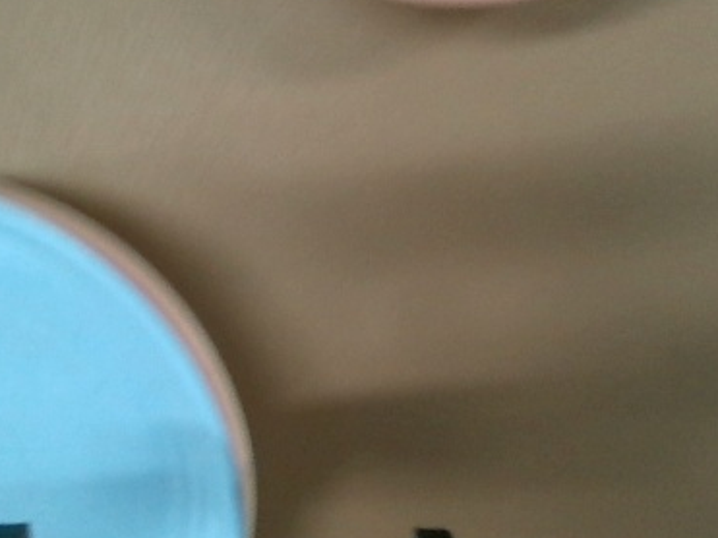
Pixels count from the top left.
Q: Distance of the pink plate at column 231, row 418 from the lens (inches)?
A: 8.7
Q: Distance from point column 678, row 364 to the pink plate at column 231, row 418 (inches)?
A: 5.5
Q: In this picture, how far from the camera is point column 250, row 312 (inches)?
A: 9.6
